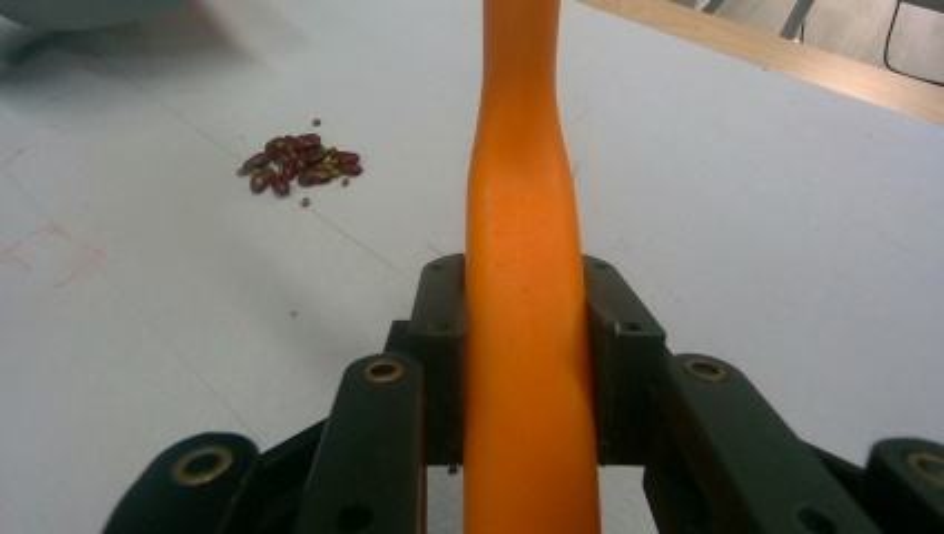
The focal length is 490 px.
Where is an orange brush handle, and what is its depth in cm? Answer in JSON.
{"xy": [528, 394], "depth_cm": 7.9}
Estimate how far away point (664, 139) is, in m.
0.298
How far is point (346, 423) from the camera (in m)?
0.060
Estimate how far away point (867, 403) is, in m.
0.198
